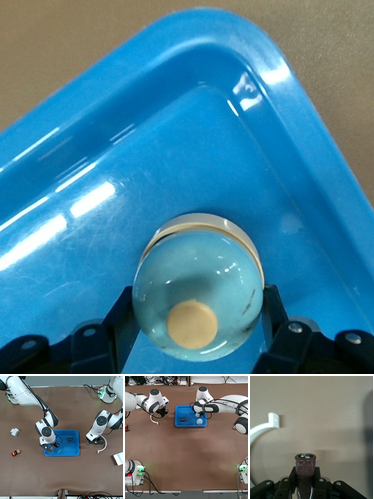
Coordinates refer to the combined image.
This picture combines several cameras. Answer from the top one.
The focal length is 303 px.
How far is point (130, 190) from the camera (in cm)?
15.3
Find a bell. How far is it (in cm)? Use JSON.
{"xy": [200, 300], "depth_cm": 12.0}
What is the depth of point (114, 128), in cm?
13.6
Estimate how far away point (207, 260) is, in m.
0.12
